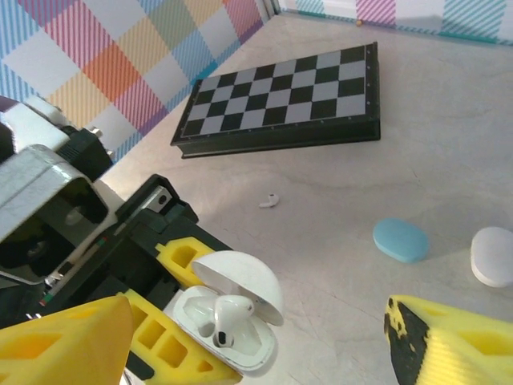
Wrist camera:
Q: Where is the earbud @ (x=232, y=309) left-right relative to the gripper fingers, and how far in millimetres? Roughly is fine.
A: left by 10
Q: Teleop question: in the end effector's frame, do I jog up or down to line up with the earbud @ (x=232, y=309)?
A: down
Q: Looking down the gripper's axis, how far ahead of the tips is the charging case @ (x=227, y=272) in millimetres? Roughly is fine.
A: 33
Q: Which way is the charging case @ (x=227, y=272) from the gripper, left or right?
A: left
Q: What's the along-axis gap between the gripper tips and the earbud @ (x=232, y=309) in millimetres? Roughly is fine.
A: 26
